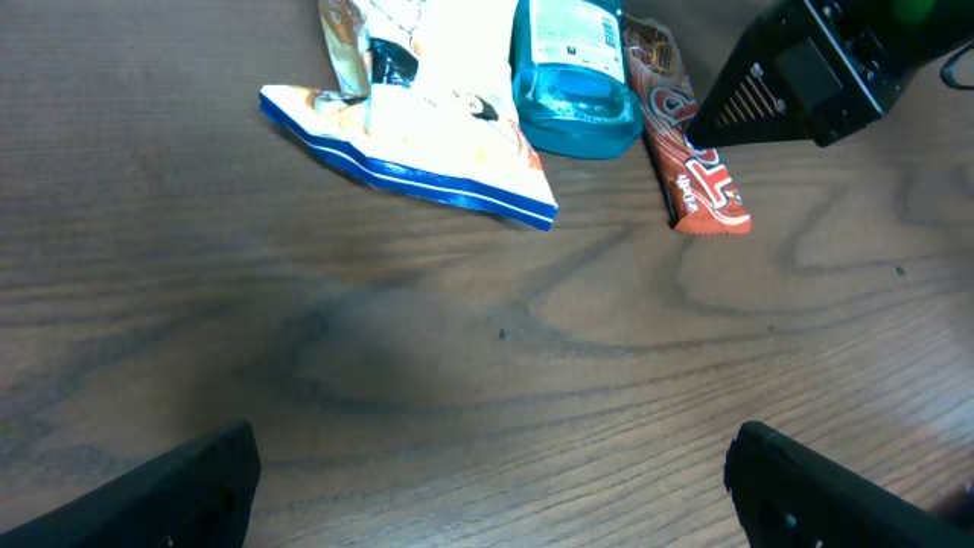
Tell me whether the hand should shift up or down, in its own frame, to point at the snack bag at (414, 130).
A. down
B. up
B. up

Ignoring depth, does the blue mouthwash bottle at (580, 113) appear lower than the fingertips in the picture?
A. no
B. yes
A. no

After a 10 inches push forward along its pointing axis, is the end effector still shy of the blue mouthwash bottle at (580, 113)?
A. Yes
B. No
B. No

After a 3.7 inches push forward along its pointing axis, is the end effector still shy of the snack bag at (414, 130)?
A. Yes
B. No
A. Yes

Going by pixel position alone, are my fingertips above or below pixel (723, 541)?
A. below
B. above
B. above

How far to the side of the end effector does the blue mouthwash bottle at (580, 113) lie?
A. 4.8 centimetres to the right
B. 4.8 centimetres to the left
A. 4.8 centimetres to the right

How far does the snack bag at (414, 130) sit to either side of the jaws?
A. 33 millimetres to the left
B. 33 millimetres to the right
A. 33 millimetres to the left

